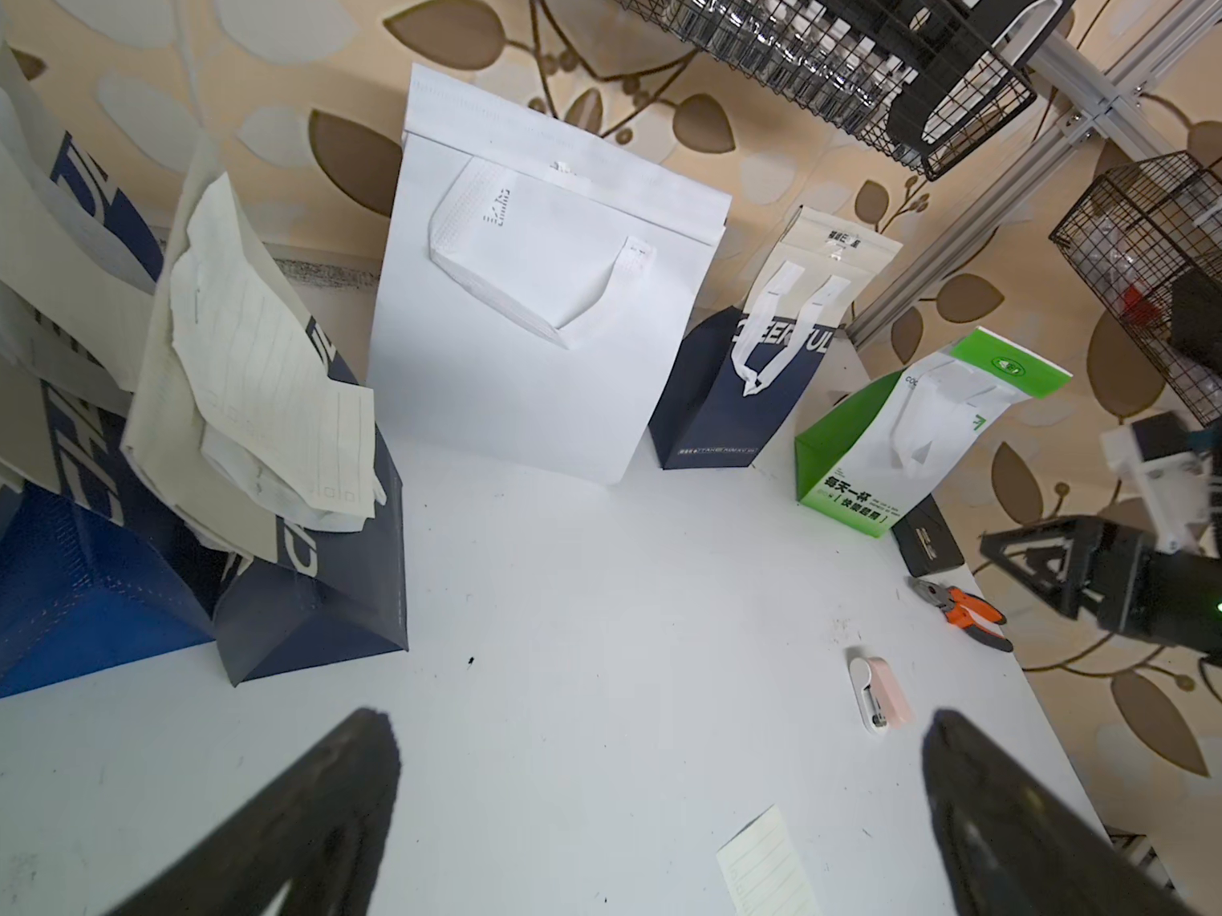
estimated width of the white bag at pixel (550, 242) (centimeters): 22.2
